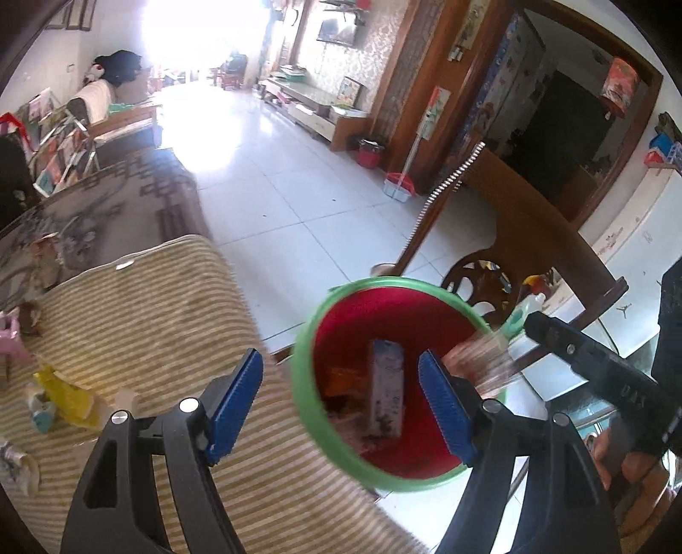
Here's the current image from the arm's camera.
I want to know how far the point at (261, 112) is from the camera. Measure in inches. roughly 104.2 inches
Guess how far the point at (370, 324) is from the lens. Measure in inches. roughly 13.9 inches
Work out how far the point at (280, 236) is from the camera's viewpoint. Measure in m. roughly 1.423 meters
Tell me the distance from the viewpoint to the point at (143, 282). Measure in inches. roughly 10.6 inches
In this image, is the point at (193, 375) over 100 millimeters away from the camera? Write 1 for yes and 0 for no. 1
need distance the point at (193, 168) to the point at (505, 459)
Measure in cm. roughly 223.1 centimeters
